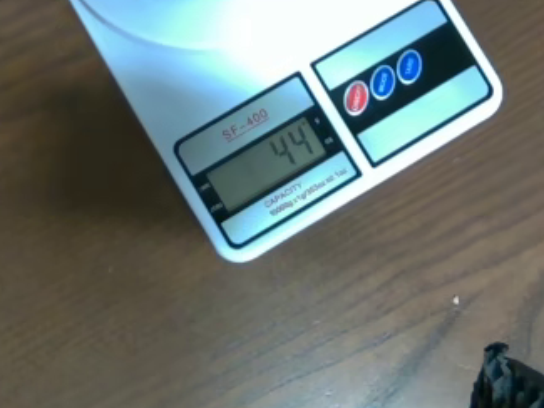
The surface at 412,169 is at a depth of 0.265 m.
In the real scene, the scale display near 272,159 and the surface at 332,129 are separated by 0.031 m, point to point.
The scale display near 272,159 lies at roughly 0.245 m from the camera.
